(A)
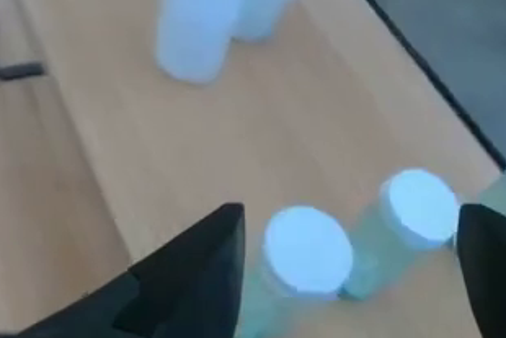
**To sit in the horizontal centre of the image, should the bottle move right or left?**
left

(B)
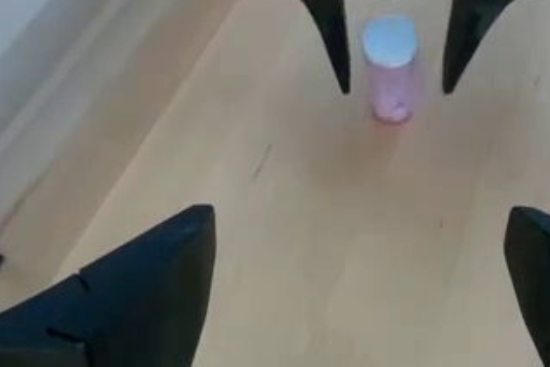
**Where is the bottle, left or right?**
right

